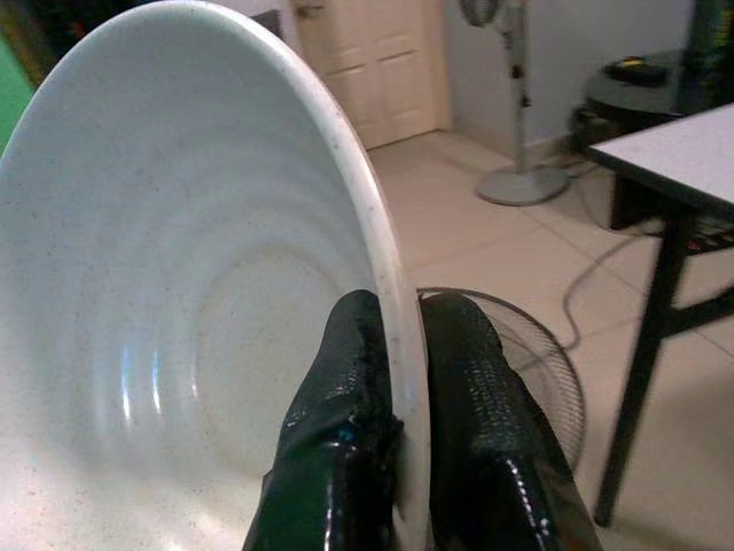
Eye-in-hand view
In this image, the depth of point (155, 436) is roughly 6 inches.
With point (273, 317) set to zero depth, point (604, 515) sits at 25 inches.
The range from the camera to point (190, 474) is 5 inches.
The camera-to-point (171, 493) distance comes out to 5 inches.
